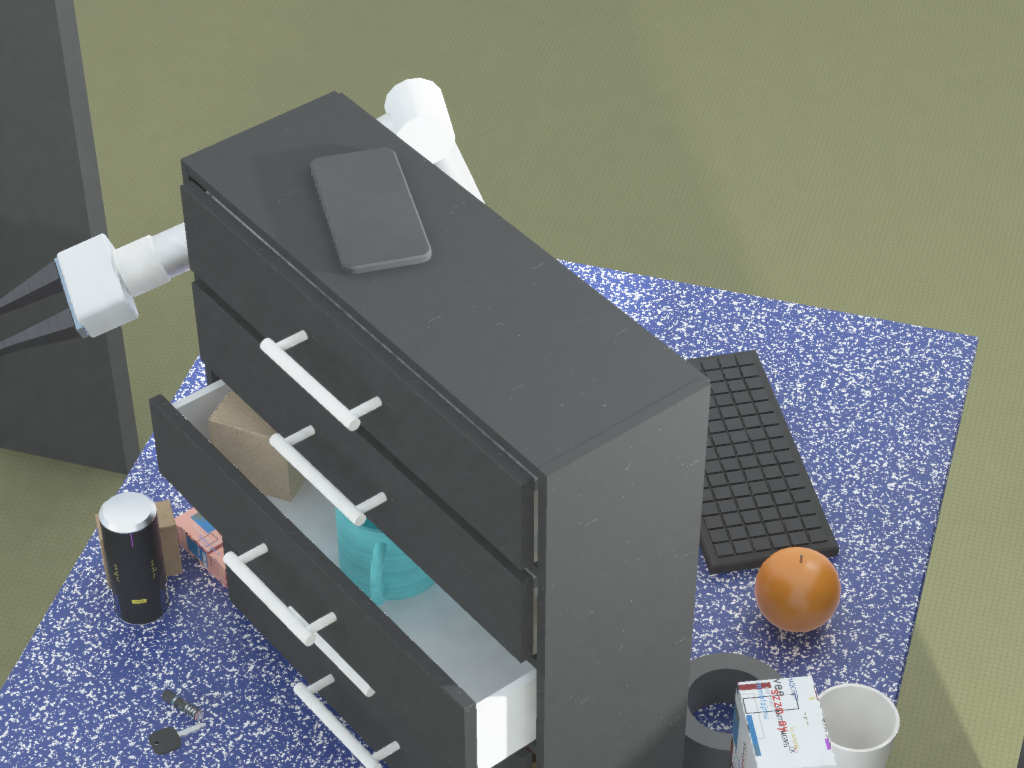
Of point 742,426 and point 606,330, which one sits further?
point 742,426

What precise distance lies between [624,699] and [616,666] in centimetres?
4.9

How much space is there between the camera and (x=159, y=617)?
226.8cm

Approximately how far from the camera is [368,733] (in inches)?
83.95

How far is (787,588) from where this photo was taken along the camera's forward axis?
2.214m

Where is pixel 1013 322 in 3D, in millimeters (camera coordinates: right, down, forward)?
(824, -101, 3901)

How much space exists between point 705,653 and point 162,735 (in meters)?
0.512

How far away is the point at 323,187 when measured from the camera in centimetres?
190.6

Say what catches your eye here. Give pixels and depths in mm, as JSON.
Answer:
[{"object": "battery", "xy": [182, 705], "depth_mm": 2183}, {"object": "keyboard", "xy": [753, 473], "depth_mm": 2397}]

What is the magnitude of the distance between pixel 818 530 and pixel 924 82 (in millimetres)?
2236

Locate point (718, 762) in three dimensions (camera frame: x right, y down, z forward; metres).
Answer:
(0.183, 0.336, 2.107)

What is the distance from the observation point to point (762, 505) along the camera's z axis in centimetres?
236.3

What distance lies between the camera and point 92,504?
3591 mm

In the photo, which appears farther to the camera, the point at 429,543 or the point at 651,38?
the point at 651,38

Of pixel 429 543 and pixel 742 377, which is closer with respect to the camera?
pixel 429 543

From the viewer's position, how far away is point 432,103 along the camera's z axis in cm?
215.5

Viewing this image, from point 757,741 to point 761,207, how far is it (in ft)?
7.475

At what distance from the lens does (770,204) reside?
4.136 meters
